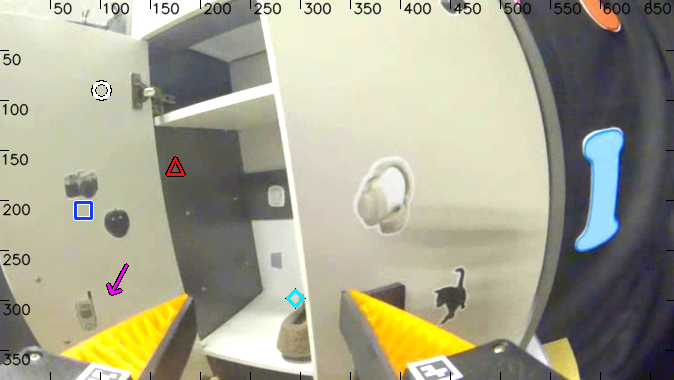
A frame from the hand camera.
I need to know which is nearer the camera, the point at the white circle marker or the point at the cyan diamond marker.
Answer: The point at the white circle marker is closest.
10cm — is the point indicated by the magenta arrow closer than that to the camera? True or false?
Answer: false
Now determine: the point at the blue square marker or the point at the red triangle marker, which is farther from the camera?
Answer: It would be the point at the red triangle marker.
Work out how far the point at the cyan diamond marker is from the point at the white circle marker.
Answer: That's roughly 59.4cm.
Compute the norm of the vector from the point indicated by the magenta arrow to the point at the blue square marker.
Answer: Just about 12.0cm.
